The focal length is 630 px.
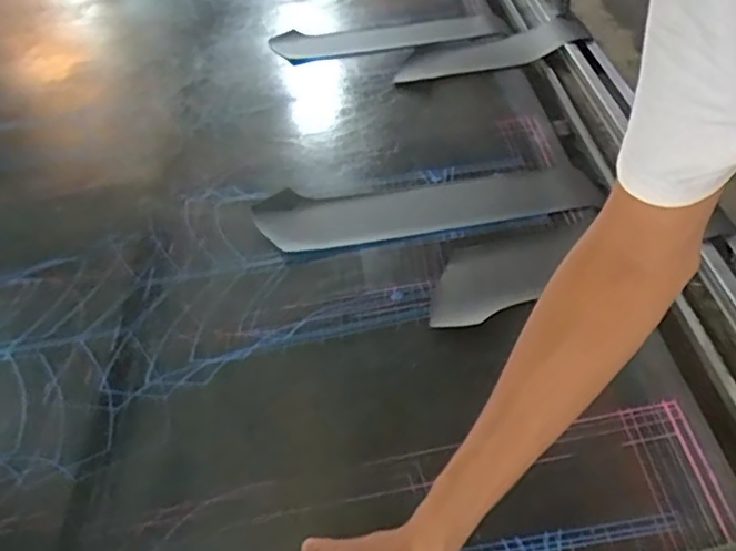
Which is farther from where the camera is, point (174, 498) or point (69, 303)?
point (69, 303)

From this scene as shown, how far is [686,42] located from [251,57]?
1.048 meters

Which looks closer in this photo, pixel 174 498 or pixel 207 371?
pixel 174 498

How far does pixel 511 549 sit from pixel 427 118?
632mm

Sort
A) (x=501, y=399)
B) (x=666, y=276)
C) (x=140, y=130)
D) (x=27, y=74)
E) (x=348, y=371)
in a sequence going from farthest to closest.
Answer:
(x=27, y=74), (x=140, y=130), (x=348, y=371), (x=501, y=399), (x=666, y=276)

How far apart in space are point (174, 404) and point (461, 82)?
2.140 ft

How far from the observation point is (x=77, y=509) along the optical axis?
577mm

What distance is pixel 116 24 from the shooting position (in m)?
1.300

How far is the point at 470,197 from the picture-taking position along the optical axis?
780 millimetres

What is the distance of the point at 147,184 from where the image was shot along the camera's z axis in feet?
3.000

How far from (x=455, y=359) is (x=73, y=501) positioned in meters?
0.346

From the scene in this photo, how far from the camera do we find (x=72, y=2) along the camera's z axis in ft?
4.858

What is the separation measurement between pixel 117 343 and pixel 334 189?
316 millimetres

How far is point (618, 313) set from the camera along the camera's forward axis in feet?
1.270

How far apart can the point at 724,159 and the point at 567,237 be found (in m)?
0.381

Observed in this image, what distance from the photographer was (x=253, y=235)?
79.2 cm

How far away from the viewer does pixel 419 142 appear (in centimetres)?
89.1

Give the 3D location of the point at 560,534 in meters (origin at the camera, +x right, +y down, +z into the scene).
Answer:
(0.150, 0.201, 0.478)

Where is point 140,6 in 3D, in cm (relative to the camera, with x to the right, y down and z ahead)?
(-47.3, -57.5, 140.8)

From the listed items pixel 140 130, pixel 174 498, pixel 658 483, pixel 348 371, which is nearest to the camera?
pixel 658 483

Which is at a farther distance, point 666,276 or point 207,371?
point 207,371

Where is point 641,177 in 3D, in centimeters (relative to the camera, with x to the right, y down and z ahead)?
(15.6, -5.6, 33.8)

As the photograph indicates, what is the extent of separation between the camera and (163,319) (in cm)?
71.9
